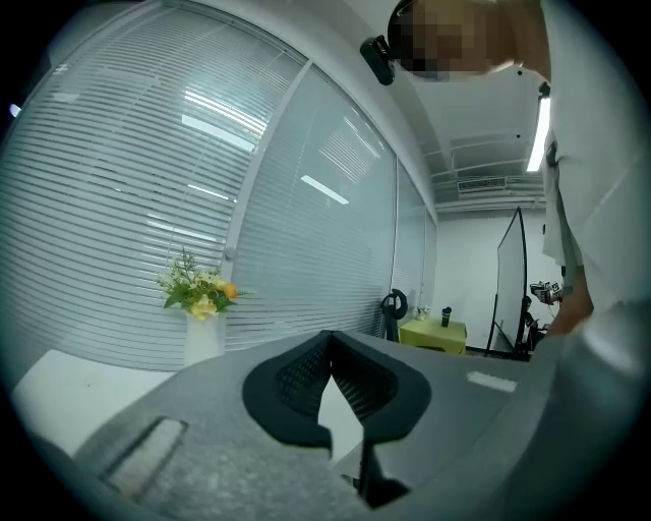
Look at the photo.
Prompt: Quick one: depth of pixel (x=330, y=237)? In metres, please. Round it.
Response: 0.70

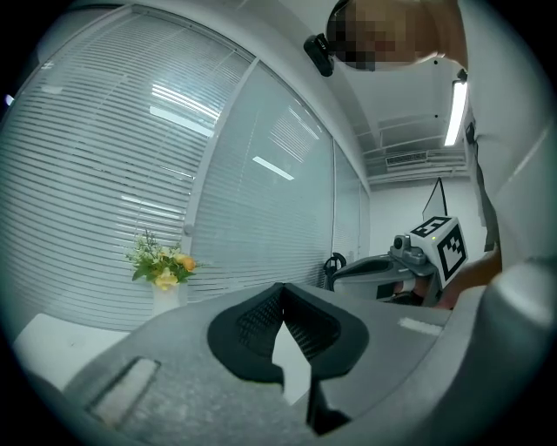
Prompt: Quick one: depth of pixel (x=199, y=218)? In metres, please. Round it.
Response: 0.43

